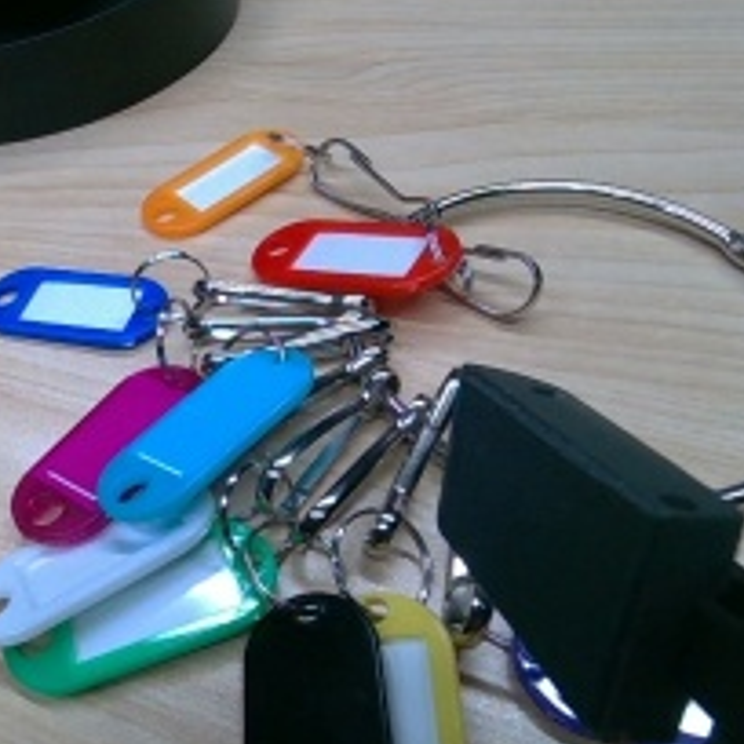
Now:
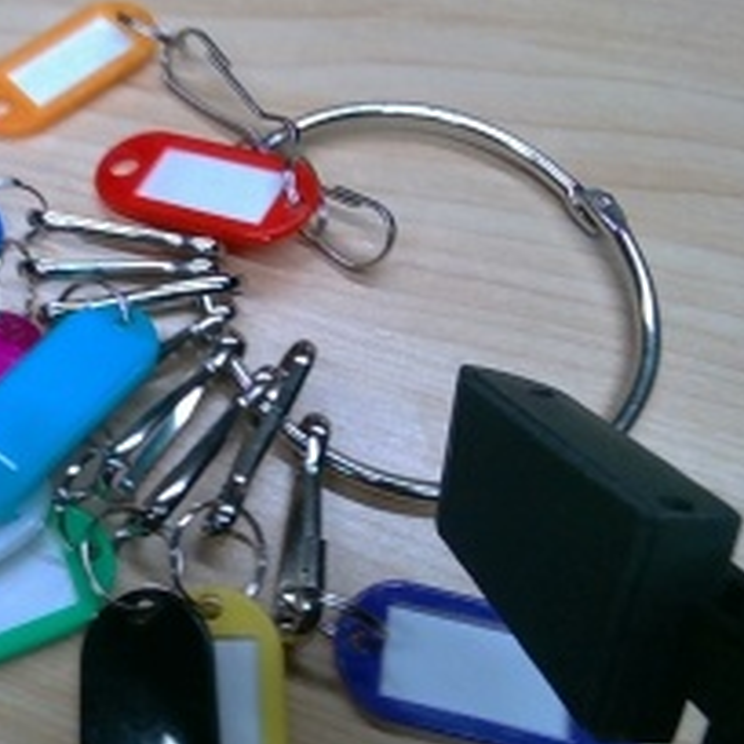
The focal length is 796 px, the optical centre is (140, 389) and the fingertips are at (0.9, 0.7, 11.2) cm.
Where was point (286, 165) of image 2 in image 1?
[427, 230]
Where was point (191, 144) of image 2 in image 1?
[339, 226]
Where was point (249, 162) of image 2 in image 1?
[393, 232]
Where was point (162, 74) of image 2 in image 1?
[310, 181]
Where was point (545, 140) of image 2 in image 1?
[695, 201]
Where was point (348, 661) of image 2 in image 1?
[525, 673]
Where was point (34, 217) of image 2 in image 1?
[198, 287]
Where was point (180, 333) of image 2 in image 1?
[333, 372]
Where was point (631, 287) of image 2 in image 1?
out of view
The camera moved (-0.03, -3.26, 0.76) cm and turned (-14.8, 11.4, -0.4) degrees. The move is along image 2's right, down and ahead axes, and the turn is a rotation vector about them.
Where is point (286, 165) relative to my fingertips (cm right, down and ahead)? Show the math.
Match in image 1: (427, 230)
Lens distortion: small
Without the rotation = (427, 230) rotated by (14.8, -11.4, 0.4) degrees = (276, 15)
Disparity in y = 15 - 165 = -150 px
Pixels from centre = 15 - 389 = -374 px
Depth = (focal length * move down - pixels from centre * move ahead) / disparity = (796 * (-3.26) - (-374) * 0.76) / (-150) = (-2594.96 - (-284.24)) / (-150) = -2310.72 / (-150) = 15.4 cm
Right of the camera = (x - centre x) * depth / focal length = (286 - 140) * 15.4 / 796 = 2.8 cm
Down from the camera = (y - centre y) * depth / focal length = (165 - 389) * 15.4 / 796 = -4.3 cm
From the fingertips = (right, down, depth) - fingertips = (2.8, -4.3, 15.4) - (0.9, 0.7, 11.2) = (1.9, -5.0, 4.2) cm
Between the fingers? no
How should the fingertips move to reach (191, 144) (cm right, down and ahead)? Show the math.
Match in image 1: (339, 226)
Lens distortion: small
Without the rotation = (339, 226) rotated by (14.8, -11.4, 0.4) degrees = (188, 4)
Disparity in y = 4 - 144 = -140 px
Pixels from centre = 4 - 389 = -385 px
Depth = (focal length * move down - pixels from centre * move ahead) / disparity = (796 * (-3.26) - (-385) * 0.76) / (-140) = (-2594.96 - (-292.6)) / (-140) = -2302.36 / (-140) = 16.4 cm
Right of the camera = (x - centre x) * depth / focal length = (191 - 140) * 16.4 / 796 = 1.1 cm
Down from the camera = (y - centre y) * depth / focal length = (144 - 389) * 16.4 / 796 = -5.0 cm
From the fingertips = (right, down, depth) - fingertips = (1.1, -5.0, 16.4) - (0.9, 0.7, 11.2) = (0.2, -5.7, 5.2) cm
Between the fingers? no
